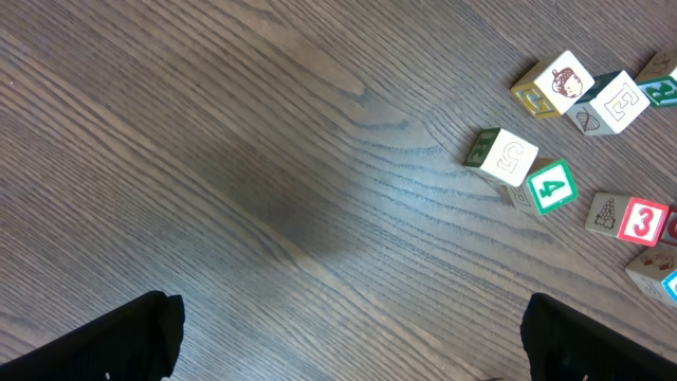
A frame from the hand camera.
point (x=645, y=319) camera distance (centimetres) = 28
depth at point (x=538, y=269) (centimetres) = 27
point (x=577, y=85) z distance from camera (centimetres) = 22
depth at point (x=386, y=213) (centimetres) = 26
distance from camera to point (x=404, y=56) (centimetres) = 24
